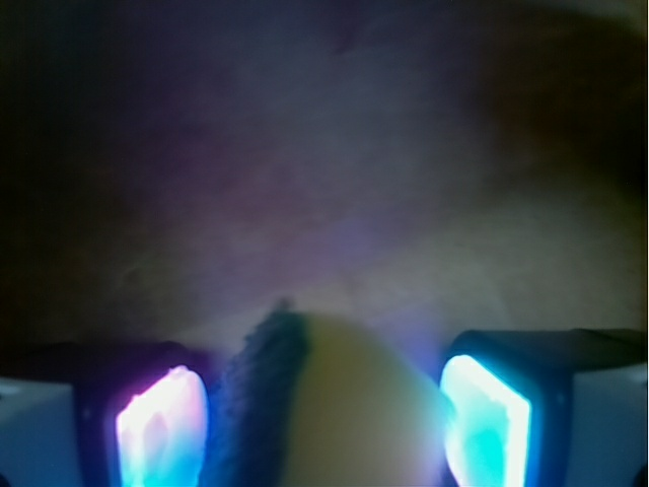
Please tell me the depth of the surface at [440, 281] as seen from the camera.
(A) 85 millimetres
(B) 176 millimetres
A

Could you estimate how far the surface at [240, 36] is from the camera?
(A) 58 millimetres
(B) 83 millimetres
B

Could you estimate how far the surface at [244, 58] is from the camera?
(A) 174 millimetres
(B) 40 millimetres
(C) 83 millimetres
C

